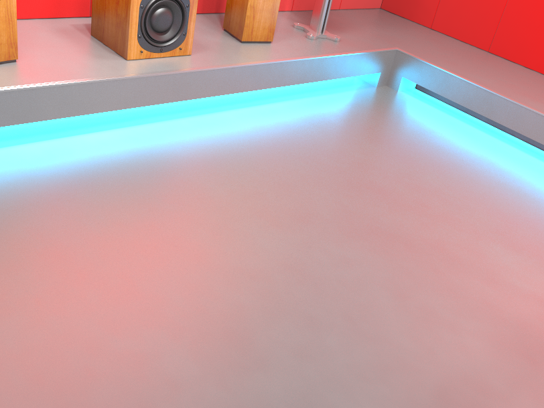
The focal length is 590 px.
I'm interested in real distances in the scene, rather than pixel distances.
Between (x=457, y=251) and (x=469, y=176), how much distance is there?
0.74 m

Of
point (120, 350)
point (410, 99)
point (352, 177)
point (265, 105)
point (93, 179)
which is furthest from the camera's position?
point (410, 99)

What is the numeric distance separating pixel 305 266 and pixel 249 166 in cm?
70

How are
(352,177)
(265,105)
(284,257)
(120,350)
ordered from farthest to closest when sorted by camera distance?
(265,105) → (352,177) → (284,257) → (120,350)

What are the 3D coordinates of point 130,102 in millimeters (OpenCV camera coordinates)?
(-626, -450, 2618)

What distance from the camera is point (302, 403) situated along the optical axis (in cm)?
156

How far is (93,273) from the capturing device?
1.83 metres

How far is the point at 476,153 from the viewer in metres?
3.22

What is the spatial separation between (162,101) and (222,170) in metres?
0.49

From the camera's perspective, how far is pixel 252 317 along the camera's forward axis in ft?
5.89

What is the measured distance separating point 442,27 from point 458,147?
1.54m

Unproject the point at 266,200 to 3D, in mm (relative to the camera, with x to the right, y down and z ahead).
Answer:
(-23, -14, 2383)

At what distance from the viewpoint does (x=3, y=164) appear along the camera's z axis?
2.25 metres

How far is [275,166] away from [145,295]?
3.41 feet

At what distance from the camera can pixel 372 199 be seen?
2.56m

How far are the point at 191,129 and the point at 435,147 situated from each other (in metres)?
1.31

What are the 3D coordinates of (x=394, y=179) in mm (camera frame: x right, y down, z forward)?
(569, -115, 2762)

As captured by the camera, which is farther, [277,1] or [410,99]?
[410,99]

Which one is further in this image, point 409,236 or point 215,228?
point 409,236

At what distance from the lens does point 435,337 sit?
1875 millimetres

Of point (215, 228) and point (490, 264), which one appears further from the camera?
point (490, 264)

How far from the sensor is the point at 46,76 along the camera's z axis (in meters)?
2.39

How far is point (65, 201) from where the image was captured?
6.95ft
